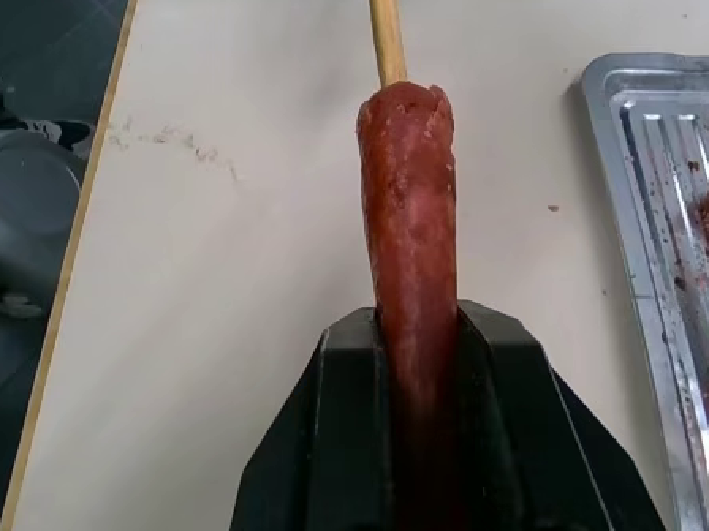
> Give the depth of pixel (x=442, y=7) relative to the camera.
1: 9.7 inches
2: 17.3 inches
1
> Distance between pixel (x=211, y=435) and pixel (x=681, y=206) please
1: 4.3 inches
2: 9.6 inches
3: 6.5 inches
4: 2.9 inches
3
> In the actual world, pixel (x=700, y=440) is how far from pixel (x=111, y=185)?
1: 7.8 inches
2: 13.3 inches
1
